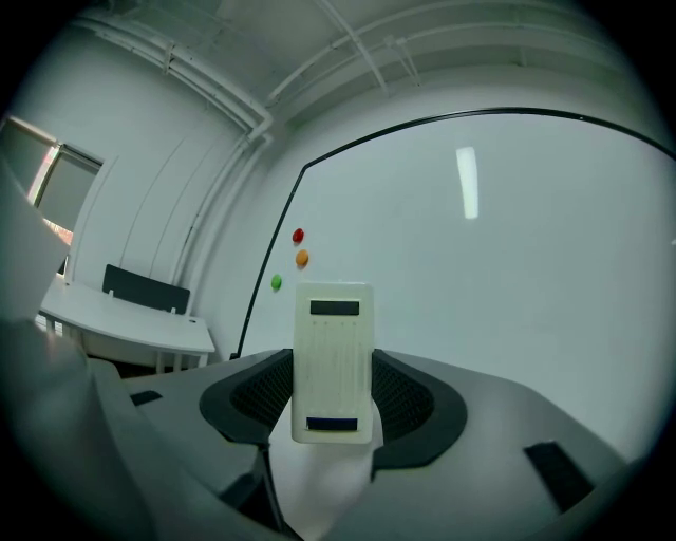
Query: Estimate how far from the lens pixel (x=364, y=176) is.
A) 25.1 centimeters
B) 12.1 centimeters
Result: A
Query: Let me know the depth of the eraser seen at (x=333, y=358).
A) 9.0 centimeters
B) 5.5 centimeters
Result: A
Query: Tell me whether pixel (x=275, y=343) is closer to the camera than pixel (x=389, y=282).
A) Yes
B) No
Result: B
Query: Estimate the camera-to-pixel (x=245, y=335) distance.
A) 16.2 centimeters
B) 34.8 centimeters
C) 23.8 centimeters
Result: B
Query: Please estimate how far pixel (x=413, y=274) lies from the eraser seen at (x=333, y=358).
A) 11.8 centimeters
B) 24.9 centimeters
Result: A
